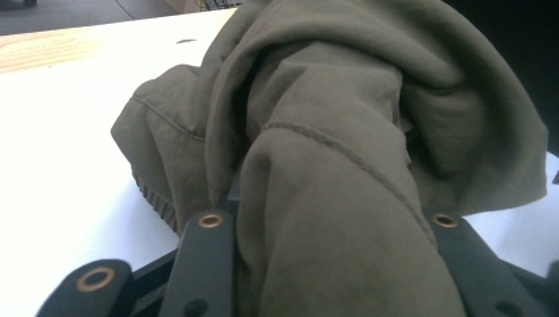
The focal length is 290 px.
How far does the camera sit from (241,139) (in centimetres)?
11.7

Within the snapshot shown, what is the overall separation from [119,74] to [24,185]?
0.408 ft

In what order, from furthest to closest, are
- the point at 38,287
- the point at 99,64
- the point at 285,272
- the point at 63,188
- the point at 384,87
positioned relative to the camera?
the point at 99,64
the point at 63,188
the point at 38,287
the point at 384,87
the point at 285,272

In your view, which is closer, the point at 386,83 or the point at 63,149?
the point at 386,83

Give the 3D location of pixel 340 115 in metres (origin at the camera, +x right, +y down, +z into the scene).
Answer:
(0.016, -0.011, 0.075)

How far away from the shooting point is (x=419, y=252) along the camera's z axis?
0.188 ft

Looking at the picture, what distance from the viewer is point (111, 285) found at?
6.4 centimetres

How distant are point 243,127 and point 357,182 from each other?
0.064 meters

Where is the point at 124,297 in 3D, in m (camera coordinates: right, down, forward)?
(-0.035, 0.032, 0.065)

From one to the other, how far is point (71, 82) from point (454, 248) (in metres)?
0.287

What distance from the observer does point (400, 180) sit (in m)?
0.069

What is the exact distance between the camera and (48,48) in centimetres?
28.5

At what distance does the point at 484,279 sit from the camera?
0.064 metres

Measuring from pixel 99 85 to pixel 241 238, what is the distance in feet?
0.763

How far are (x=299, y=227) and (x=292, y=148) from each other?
0.067 feet

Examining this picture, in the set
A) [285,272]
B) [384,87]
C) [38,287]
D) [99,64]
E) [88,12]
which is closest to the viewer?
[285,272]

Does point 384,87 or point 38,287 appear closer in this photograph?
point 384,87

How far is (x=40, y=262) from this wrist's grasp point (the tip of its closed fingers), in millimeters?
149

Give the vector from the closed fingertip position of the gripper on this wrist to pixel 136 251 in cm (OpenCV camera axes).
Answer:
(-9.2, 4.6, 5.1)

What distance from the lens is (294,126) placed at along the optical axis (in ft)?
0.248

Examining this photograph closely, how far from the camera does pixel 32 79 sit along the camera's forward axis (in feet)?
0.754

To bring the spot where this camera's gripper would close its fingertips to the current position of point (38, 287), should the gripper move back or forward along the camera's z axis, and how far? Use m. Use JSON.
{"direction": "forward", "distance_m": 0.030}

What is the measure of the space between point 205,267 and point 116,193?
0.145m

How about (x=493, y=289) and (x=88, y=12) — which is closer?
(x=493, y=289)

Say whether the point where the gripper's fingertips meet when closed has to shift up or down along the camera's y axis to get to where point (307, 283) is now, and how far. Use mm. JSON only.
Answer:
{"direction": "down", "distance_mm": 17}

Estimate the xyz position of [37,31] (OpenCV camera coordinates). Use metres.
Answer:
(-1.054, -0.555, 1.236)

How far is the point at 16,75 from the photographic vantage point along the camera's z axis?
229 millimetres
